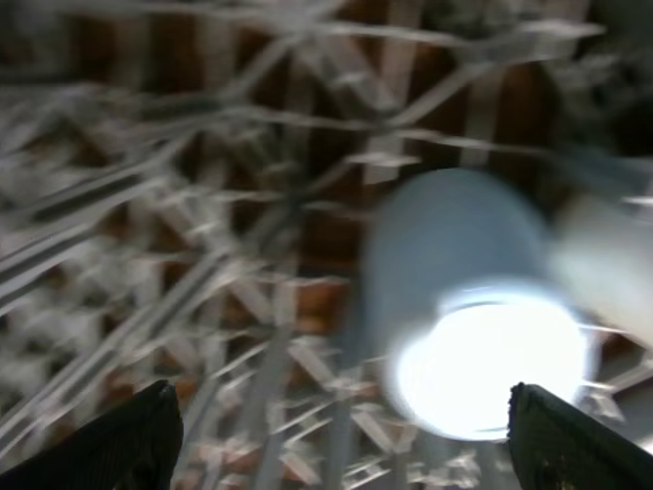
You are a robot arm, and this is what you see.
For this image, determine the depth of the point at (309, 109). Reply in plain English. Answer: It's about 20cm away.
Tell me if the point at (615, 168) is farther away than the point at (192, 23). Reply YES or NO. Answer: NO
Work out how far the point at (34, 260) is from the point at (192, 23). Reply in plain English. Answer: roughly 15cm
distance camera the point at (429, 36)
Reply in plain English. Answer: Looks like 18cm.
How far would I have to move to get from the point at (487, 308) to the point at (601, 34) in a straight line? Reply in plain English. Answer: The distance is about 13cm.
